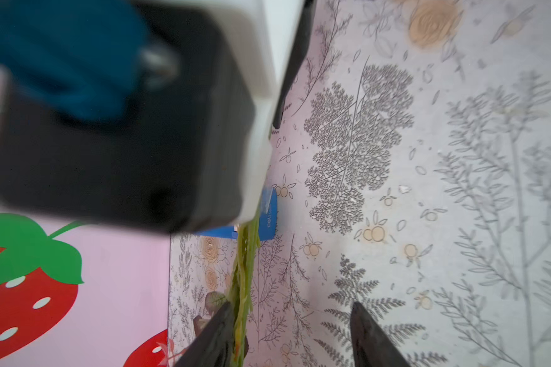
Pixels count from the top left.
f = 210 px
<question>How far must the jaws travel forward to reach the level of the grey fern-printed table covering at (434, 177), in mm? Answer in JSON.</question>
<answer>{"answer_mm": 65}</answer>
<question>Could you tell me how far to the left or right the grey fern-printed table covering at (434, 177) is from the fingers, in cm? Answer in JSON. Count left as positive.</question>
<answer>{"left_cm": -9.2}</answer>
